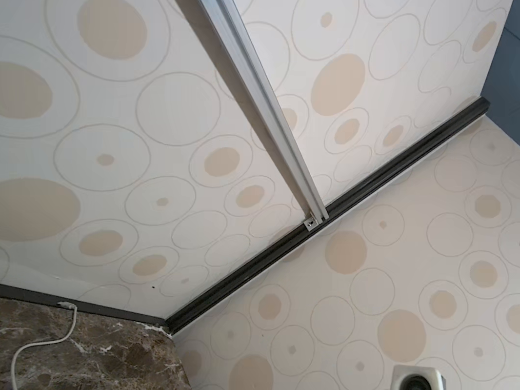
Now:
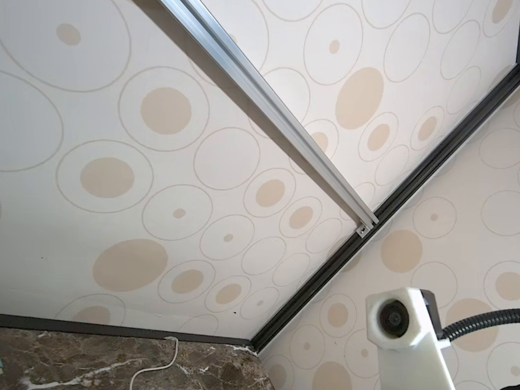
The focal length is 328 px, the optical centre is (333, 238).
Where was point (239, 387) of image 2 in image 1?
[146, 373]
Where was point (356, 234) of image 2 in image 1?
[304, 225]
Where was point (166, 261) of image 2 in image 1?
[77, 213]
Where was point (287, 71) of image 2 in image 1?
[270, 29]
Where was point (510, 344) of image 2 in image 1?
[434, 359]
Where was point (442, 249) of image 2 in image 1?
[385, 257]
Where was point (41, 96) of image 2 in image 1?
out of view
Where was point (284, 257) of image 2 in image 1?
[222, 236]
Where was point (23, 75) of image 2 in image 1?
out of view
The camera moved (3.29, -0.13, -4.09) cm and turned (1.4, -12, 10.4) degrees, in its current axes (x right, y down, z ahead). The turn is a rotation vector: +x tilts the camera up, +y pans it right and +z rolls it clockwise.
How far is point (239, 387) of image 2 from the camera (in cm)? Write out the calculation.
Match in image 1: (146, 373)
Lens distortion: small, but non-square pixels can throw off triangulation
Estimated depth ≈ 67.5 cm
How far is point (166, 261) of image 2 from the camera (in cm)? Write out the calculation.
Match in image 1: (77, 213)
Lens distortion: small
Corrected for the turn = (77, 213) rotated by (-1.4, 12, -10.4) degrees = (173, 259)
Disparity in x = 173 - 166 = 7 px, too small to triangulate
Estimated depth ≈ 56.1 cm
